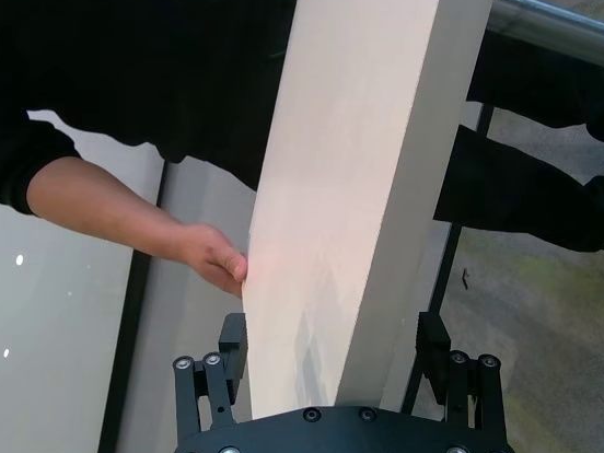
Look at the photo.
Q: Find the difference in distance from the camera, the surface at (463, 313) versus the surface at (209, 19). No need to be exact.
A: around 89 cm
Q: Estimate the distance between the camera and the surface at (148, 23). No need to be exact.
A: around 50 cm
Q: Give the depth of the surface at (530, 106) relative to the camera. No need to be exact.
A: around 77 cm
Q: Depth to the surface at (149, 370), please. No need to be exact.
A: around 138 cm
Q: Say how far the surface at (530, 106) is from the surface at (148, 23). No need to be exact.
A: around 66 cm
Q: How far is the surface at (184, 70) from where the picture was taken? No need to be exact.
A: around 54 cm
